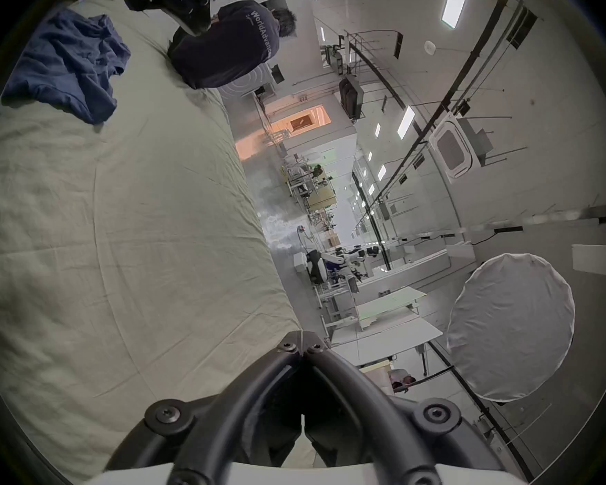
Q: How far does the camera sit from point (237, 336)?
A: approx. 0.493 metres
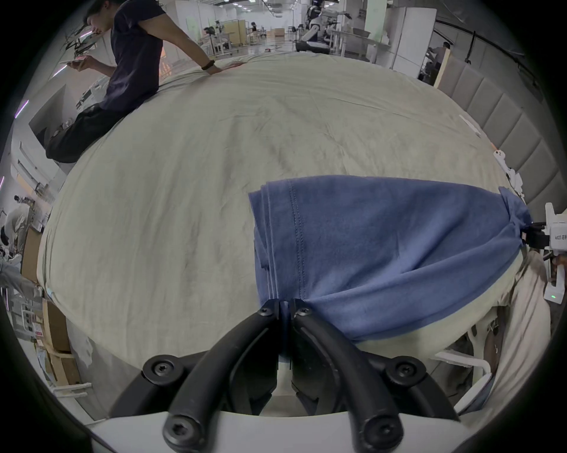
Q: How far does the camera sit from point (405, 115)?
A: approx. 0.239 metres
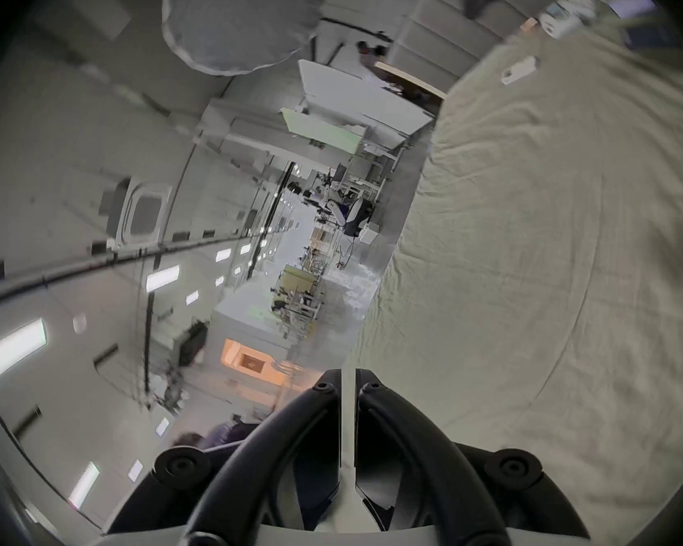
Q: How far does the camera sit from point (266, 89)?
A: approx. 5.413 metres
